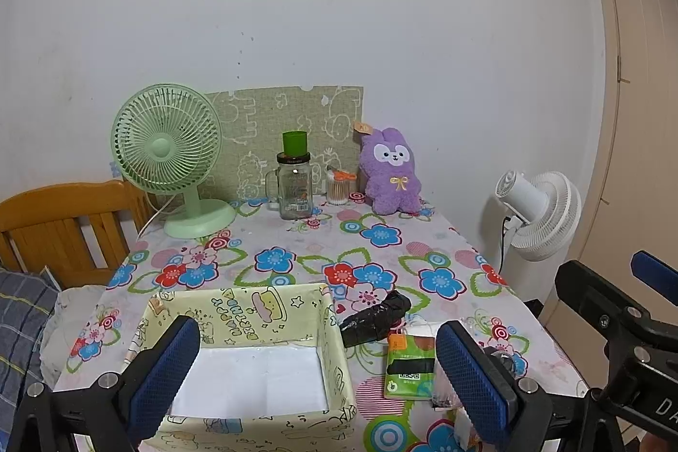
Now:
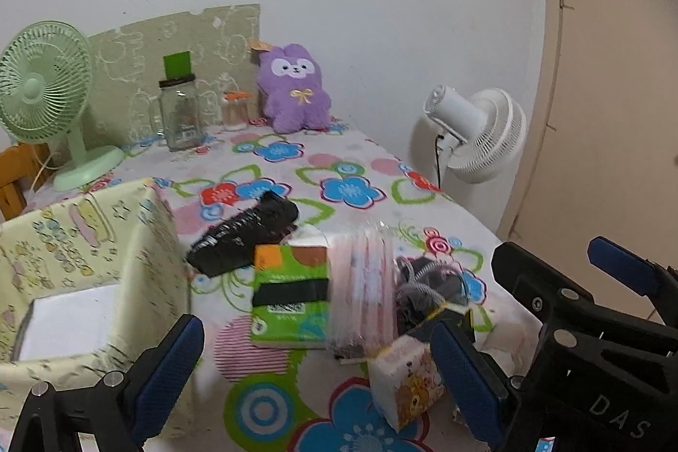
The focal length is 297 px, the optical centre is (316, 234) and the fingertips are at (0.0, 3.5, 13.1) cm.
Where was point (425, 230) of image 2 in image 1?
[492, 319]
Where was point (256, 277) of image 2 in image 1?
[390, 354]
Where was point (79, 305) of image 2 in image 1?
[237, 359]
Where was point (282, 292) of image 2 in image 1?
[407, 365]
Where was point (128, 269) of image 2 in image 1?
[342, 358]
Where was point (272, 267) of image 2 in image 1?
[401, 349]
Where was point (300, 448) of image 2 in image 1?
out of view
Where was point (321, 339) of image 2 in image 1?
[428, 396]
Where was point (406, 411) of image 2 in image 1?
[473, 439]
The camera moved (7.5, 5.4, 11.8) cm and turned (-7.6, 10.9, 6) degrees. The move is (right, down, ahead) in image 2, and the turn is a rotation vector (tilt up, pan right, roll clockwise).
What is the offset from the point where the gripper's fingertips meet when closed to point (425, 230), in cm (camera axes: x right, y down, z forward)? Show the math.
Match in image 1: (492, 319)
Lens distortion: too large to triangulate
Estimated depth ≈ 30.9 cm
Right of the camera ≈ 11.9 cm
Down from the camera ≈ -0.5 cm
Offset = (right, down, depth) − fingertips = (11.9, -0.5, 30.9) − (0.0, 3.5, 13.1) = (11.9, -4.0, 17.8) cm
Would the fingertips close on that exact spot? no
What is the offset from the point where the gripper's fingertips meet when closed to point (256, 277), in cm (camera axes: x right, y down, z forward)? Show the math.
Match in image 1: (390, 354)
Lens distortion: too large to triangulate
Estimated depth ≈ 20.5 cm
Right of the camera = (x − centre x) × depth ÷ focal length = (256 − 316) × 20.5 ÷ 297 = -4.1 cm
Down from the camera = (y − centre y) × depth ÷ focal length = (277 − 234) × 20.5 ÷ 297 = 3.0 cm
Offset = (right, down, depth) − fingertips = (-4.1, 3.0, 20.5) − (0.0, 3.5, 13.1) = (-4.1, -0.5, 7.4) cm
Would the fingertips close on that exact spot? no
